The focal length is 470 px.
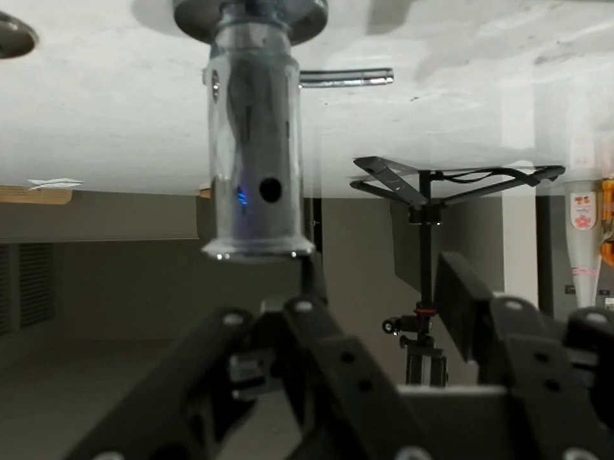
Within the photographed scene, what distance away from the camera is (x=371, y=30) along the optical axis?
0.17 metres

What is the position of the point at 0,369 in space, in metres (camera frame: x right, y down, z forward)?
(-3.375, 1.542, 5.069)

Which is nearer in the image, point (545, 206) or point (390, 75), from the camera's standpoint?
point (390, 75)

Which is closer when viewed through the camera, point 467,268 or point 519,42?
point 467,268

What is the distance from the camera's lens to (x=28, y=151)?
0.43m

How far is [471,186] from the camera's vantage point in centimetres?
96.1

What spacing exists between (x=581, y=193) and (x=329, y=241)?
11.265ft

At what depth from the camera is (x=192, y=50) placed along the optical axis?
186 mm

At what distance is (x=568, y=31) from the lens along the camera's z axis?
0.589 ft

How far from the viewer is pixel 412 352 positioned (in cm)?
64.9

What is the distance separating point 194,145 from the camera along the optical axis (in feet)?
1.36

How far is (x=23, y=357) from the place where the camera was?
18.051ft

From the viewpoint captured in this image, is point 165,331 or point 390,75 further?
point 165,331

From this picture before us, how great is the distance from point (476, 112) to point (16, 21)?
0.858 ft

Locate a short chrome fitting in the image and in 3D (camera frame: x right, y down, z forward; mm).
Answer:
[254, 153], at (-16, -23, 140)

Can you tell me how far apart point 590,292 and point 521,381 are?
926 mm

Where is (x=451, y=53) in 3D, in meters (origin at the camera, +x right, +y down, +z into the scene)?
(0.060, -0.074, 0.199)

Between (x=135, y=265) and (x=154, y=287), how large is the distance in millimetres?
371
